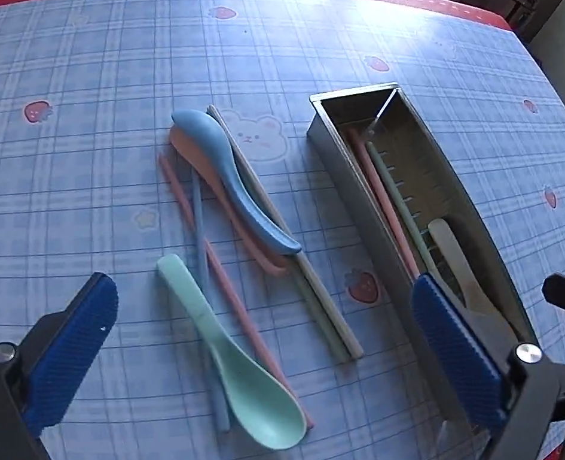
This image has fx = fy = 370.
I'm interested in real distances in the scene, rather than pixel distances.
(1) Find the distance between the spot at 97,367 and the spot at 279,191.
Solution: Around 0.186 m.
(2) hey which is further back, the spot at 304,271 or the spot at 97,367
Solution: The spot at 304,271.
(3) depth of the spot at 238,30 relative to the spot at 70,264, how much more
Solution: Around 0.122 m.
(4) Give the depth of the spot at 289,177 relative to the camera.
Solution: Around 0.294 m.
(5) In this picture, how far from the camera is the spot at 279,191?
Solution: Around 0.288 m.
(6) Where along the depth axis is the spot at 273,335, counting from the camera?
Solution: Around 0.246 m.
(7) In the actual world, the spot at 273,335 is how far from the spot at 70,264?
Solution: Around 0.148 m.
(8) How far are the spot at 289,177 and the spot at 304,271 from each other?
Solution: Around 0.081 m.
